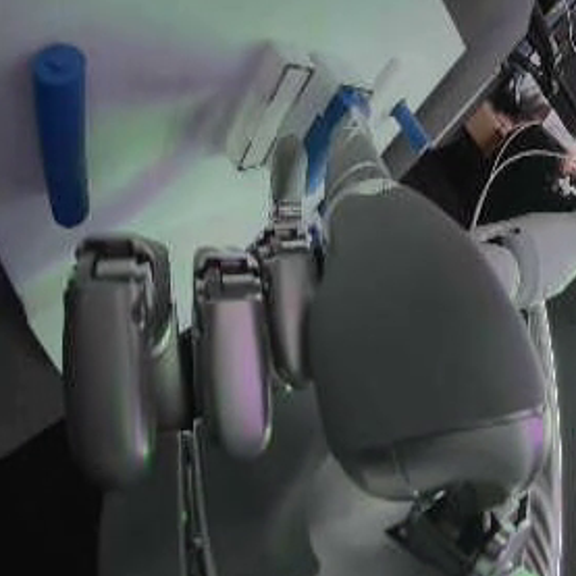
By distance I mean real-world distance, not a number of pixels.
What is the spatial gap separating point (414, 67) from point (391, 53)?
5.6cm

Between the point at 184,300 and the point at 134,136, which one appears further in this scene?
the point at 184,300

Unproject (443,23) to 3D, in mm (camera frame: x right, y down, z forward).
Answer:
(122, -168, 157)

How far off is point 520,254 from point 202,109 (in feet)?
1.310

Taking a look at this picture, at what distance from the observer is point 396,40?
5.61 inches

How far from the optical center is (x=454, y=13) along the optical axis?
5.97 inches

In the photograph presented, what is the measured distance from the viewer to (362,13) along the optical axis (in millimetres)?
109

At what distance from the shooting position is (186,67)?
0.085 meters

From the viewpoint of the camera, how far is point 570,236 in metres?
0.275

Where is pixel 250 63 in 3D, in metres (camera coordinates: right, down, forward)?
(-0.018, -0.073, 0.101)

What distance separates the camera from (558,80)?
1.319ft

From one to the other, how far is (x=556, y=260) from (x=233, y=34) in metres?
0.447

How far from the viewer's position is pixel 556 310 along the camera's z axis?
2.087m

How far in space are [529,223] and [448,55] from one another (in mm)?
237

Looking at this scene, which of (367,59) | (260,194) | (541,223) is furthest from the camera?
(541,223)

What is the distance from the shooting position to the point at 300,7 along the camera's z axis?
0.089 metres
